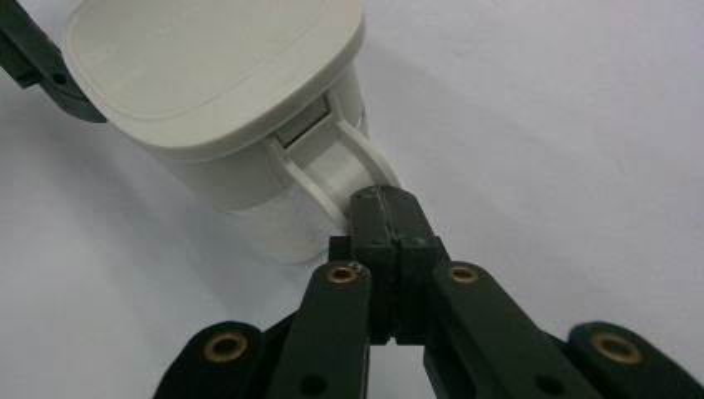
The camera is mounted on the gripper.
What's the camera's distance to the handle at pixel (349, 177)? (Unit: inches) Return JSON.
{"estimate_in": 3.8}
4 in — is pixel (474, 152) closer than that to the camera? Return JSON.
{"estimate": false}
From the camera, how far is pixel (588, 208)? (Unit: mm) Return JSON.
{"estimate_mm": 173}
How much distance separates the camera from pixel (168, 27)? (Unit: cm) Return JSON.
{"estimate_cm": 10.4}
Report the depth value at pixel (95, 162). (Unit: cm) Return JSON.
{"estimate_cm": 23.8}
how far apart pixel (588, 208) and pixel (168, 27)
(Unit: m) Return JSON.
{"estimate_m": 0.189}
